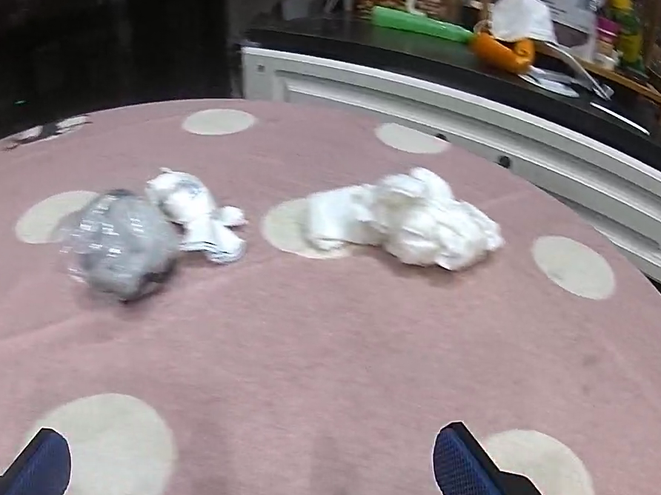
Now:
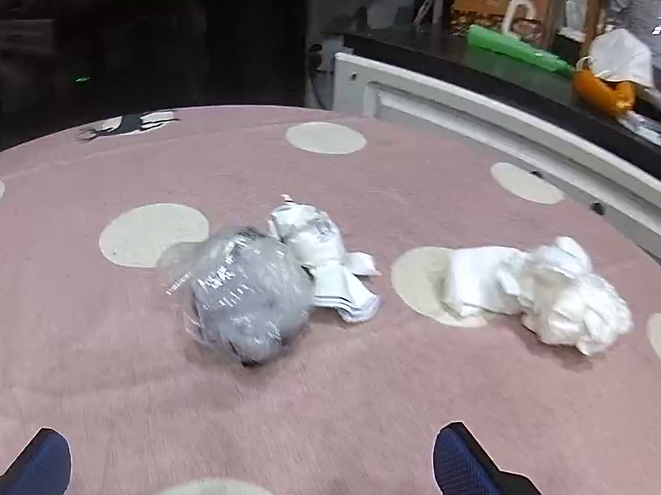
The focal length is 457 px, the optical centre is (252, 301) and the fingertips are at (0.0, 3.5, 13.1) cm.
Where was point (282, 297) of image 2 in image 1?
[146, 241]
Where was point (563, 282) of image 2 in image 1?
[408, 202]
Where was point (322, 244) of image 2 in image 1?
[193, 202]
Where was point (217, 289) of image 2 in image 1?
[87, 237]
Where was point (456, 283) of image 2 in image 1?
[314, 220]
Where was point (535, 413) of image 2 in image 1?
[396, 324]
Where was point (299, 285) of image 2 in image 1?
[166, 234]
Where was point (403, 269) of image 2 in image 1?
[273, 218]
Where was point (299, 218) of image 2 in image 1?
[170, 183]
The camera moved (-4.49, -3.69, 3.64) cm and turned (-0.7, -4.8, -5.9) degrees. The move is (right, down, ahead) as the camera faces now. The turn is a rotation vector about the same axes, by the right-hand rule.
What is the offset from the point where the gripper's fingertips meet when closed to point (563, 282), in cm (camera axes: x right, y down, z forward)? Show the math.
Same point in image 1: (408, 202)
Lens distortion: too large to triangulate
Estimated depth: about 18.8 cm
Right of the camera: about 15.4 cm
Down from the camera: about -0.9 cm
From the fingertips = (right, down, depth) - fingertips = (15.4, -0.9, 18.8) - (0.0, 3.5, 13.1) = (15.4, -4.4, 5.7) cm
Between the fingers? no
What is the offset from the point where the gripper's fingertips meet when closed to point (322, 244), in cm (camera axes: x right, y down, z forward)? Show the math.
Same point in image 1: (193, 202)
Lens distortion: small
Without the rotation = (193, 202) rotated by (0.7, 4.8, 5.9) degrees = (242, 193)
Disparity in x = 242 - 322 = -80 px
Pixels from centre = 242 - 252 = -10 px
Depth = (focal length * move right - pixels from centre * move ahead) / disparity = (457 * (-4.49) - (-10) * 3.64) / (-80) = (-2051.93 - (-36.4)) / (-80) = -2015.53 / (-80) = 25.2 cm
Right of the camera = (x - centre x) * depth / focal length = (322 - 252) * 25.2 / 457 = 3.9 cm
Down from the camera = (y - centre y) * depth / focal length = (244 - 301) * 25.2 / 457 = -3.1 cm
From the fingertips = (right, down, depth) - fingertips = (3.9, -3.1, 25.2) - (0.0, 3.5, 13.1) = (3.9, -6.6, 12.1) cm
Between the fingers? no
